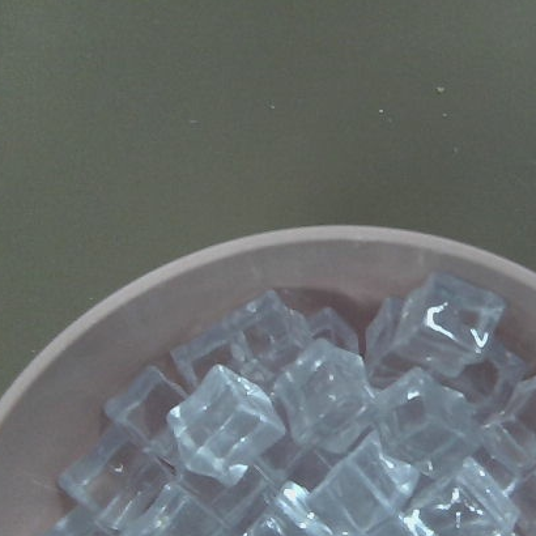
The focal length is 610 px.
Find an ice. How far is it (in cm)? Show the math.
Position in the image: (225, 425)
Edges: (184, 465), (261, 388)
Size in pixels = √((261 - 184)² + (465 - 388)²) = 109 px
Actual size ≈ 3.3 cm
Depth = focal length × actual size / size in pixels = 610 × 3.3 / 109 = 18.5 cm
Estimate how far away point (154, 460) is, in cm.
18.0
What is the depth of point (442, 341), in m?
0.17
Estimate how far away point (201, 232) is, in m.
0.24
